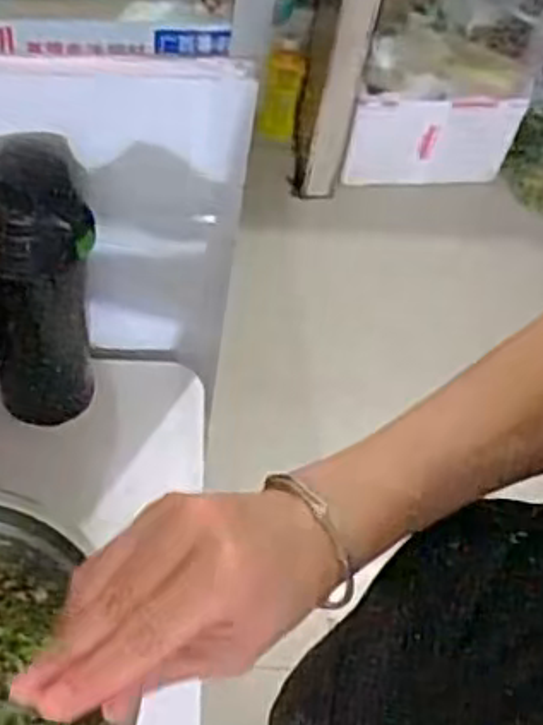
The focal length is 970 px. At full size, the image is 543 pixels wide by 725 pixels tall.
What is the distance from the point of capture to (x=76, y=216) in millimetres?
545

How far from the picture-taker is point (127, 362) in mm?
736

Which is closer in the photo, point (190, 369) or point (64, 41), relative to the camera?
point (64, 41)

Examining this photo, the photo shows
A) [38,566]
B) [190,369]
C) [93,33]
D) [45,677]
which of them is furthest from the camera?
[190,369]

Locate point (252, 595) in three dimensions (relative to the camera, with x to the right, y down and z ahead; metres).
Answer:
(-0.008, 0.087, 0.358)

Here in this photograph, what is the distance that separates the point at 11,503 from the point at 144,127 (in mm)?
241

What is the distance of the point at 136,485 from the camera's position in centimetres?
71.6

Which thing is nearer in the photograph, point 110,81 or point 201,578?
point 201,578

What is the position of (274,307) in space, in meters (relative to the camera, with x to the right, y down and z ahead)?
(0.000, -0.104, 1.904)

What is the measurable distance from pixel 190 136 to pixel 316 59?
130.3 cm

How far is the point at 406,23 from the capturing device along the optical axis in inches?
65.81

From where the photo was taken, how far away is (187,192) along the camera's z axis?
611 mm

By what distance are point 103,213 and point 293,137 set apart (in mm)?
1302

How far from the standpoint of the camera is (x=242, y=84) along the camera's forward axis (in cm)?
54.3

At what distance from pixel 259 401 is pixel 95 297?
1213mm

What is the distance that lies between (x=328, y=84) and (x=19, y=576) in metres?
1.41

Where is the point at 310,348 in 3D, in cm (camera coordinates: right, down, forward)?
(7.0, -2.4, 191.2)

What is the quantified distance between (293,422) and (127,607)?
1537 mm

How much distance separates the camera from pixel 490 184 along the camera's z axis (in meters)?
1.88

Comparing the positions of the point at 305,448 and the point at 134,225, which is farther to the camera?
the point at 305,448

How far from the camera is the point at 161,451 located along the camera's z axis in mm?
728

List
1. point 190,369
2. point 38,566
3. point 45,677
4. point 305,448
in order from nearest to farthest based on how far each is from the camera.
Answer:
point 45,677, point 38,566, point 190,369, point 305,448

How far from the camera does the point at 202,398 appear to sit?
0.74 meters
